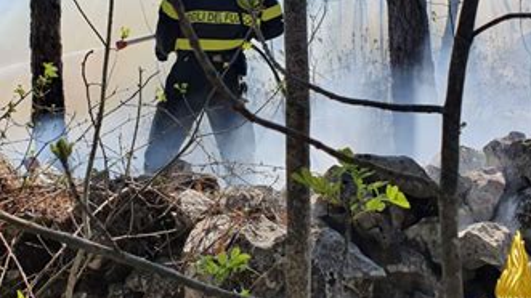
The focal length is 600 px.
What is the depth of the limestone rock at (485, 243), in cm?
215.6
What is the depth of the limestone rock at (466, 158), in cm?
305.7
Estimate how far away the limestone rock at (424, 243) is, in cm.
229.5
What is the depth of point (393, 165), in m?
2.318
